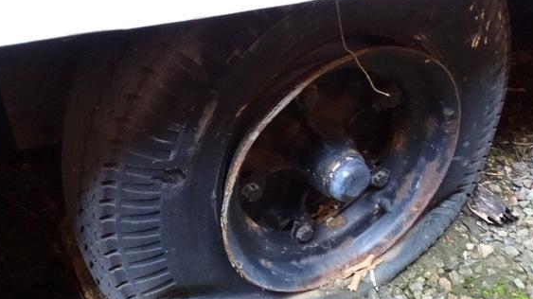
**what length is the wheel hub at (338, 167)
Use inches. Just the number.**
15.5

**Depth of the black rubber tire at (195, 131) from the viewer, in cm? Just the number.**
99.5

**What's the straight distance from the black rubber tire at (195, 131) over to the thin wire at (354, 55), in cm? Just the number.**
21.0

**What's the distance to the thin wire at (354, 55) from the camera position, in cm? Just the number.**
103.7

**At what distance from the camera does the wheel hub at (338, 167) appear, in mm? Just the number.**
1137

